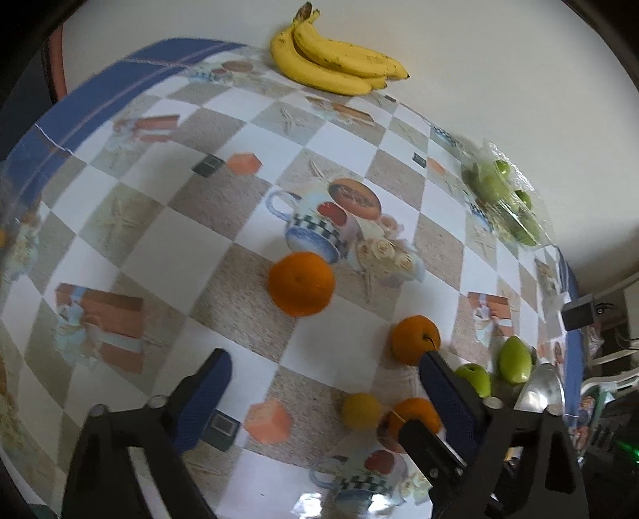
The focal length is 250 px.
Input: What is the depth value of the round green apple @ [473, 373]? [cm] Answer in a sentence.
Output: Seen from the camera, the round green apple @ [473, 373] lies at a depth of 15.8 cm.
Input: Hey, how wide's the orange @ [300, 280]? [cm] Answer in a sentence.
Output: A gripper closing on the orange @ [300, 280] needs an opening of about 3.8 cm.
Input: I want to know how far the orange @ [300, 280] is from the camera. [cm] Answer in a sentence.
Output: The distance between the lens and the orange @ [300, 280] is 13.6 cm.
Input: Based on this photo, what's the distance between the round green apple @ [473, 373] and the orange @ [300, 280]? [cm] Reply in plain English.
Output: Straight-line distance, the round green apple @ [473, 373] to the orange @ [300, 280]: 15.2 cm.
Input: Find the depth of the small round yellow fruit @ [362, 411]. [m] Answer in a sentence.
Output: The range from the camera to the small round yellow fruit @ [362, 411] is 0.134 m.
